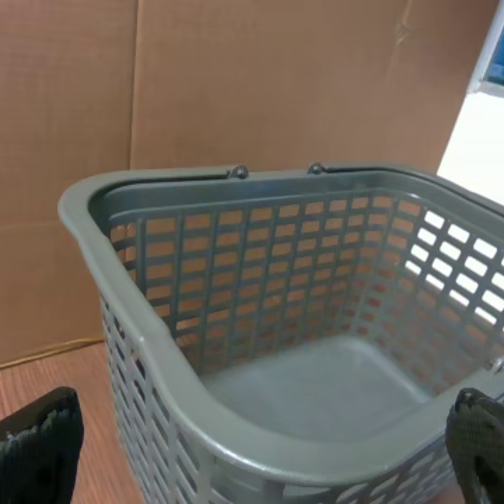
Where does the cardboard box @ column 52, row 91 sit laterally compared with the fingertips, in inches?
Roughly 7.5 in to the left.

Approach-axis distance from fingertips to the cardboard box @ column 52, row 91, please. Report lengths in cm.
The cardboard box @ column 52, row 91 is 36.1 cm ahead.

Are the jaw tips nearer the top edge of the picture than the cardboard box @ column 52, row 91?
No.

